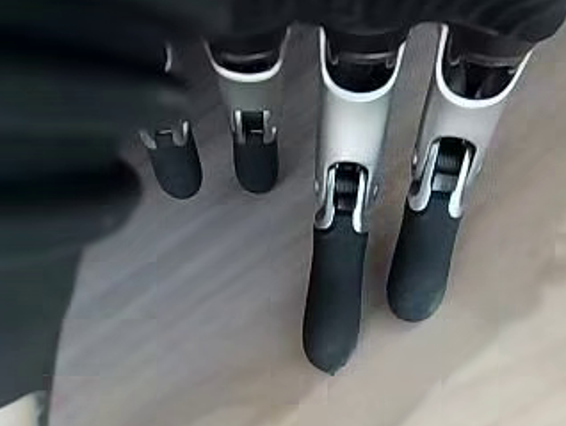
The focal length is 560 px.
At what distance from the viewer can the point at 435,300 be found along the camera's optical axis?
13.7cm

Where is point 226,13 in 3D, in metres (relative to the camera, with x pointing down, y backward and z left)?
(-0.021, -0.066, 0.006)

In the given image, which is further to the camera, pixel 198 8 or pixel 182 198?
pixel 182 198

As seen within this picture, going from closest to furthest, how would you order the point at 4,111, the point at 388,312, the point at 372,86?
the point at 4,111
the point at 372,86
the point at 388,312

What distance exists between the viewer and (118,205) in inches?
2.44

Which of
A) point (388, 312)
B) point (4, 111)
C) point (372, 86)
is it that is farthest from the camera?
point (388, 312)

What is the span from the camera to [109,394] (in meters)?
0.159

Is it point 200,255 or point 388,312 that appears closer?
point 388,312

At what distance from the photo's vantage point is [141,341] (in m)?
0.165

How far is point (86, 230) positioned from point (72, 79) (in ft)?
0.051

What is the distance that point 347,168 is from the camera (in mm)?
131

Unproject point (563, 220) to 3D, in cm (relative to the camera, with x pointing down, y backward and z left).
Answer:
(0.3, -14.8, -7.0)

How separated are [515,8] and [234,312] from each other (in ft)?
0.347

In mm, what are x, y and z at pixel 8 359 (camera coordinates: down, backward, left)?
(16, -59, 31)

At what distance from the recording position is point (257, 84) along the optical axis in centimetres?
14.3

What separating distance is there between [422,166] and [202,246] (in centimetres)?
7.4

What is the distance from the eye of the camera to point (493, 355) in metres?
0.133

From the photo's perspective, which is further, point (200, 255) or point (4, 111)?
point (200, 255)

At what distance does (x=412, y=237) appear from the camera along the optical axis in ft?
0.445

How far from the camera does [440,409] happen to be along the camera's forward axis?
5.10 inches

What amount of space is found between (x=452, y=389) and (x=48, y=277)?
0.341ft

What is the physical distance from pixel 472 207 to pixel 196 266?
0.082 m
